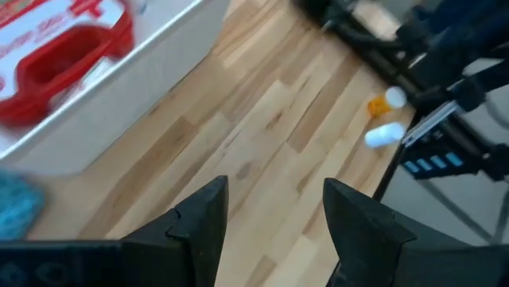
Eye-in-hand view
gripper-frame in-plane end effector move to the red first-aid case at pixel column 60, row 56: Left: 291 millimetres and up: 51 millimetres.
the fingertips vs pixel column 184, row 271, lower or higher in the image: Higher.
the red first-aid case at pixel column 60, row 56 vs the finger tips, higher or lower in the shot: Higher.
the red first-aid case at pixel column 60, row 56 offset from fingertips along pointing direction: 287 millimetres.
